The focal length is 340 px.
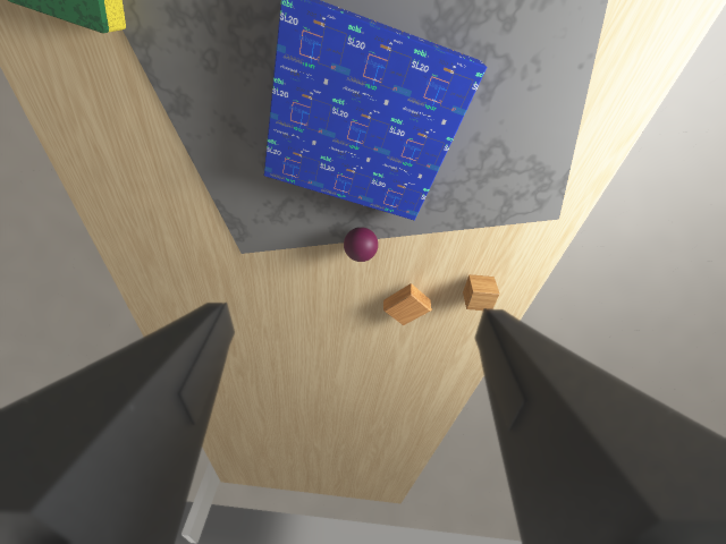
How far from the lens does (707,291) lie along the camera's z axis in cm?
123.3

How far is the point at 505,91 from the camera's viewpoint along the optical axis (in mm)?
288

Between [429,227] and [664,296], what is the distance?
54.47 inches

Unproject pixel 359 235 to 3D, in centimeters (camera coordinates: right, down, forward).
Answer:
(-0.4, -4.0, 36.5)

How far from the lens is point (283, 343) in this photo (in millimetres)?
558

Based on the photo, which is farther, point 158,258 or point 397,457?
point 397,457

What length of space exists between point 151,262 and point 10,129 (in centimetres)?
105.4

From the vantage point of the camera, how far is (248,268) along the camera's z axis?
0.450 metres

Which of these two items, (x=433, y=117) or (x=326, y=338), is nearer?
(x=433, y=117)

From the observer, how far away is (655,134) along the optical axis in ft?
2.934

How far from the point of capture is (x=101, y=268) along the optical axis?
1.389 meters

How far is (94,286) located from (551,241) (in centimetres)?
176.4

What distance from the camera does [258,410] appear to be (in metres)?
0.727

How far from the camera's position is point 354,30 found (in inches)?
9.60

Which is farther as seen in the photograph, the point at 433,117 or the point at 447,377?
the point at 447,377

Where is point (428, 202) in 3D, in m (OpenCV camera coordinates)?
(0.071, -0.076, 0.363)

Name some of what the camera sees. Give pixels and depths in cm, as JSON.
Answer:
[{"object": "box", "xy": [363, 107], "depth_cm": 27.8}, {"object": "block", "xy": [480, 292], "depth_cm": 40.5}, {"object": "ball", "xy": [361, 244], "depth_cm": 36.3}]

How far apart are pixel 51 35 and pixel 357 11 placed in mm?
265
